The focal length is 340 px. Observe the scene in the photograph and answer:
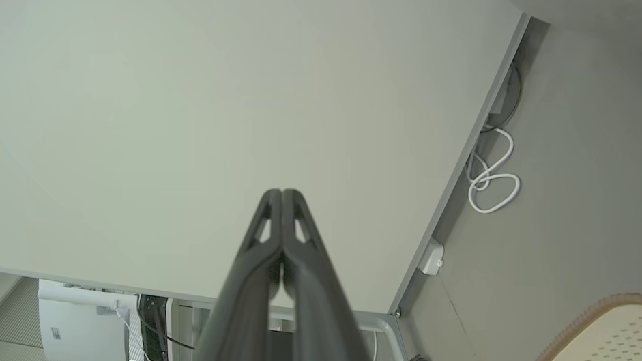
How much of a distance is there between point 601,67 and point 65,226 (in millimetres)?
1198

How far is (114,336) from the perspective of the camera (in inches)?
50.58

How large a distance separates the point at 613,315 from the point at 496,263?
39.9cm

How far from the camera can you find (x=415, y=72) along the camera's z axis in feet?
2.316

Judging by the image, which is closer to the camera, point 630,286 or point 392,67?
point 630,286

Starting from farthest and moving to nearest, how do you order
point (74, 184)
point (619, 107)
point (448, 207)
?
point (448, 207), point (74, 184), point (619, 107)

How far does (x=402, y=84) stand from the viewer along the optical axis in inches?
28.13

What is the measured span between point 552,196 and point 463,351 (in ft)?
1.374

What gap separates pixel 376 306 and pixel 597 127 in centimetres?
72.5

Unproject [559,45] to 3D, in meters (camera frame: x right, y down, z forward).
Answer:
(0.460, -0.262, 0.680)

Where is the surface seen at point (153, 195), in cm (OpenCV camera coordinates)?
(-41.3, 3.7, 78.4)

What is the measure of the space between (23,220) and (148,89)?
523mm

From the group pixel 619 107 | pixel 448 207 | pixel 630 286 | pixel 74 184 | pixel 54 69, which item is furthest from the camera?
pixel 448 207

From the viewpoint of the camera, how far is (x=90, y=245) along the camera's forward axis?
2.744 feet

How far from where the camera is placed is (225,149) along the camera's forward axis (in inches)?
29.36

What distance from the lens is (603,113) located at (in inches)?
22.65

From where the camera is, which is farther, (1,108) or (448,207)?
(448,207)

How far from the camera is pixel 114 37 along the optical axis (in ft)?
1.976

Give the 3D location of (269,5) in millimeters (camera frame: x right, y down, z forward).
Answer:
(-96, -326, 614)

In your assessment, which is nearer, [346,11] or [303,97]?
[346,11]

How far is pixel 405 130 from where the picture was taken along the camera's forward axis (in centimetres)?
76.5

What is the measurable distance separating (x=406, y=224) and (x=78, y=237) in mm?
872

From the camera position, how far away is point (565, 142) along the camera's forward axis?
640 millimetres
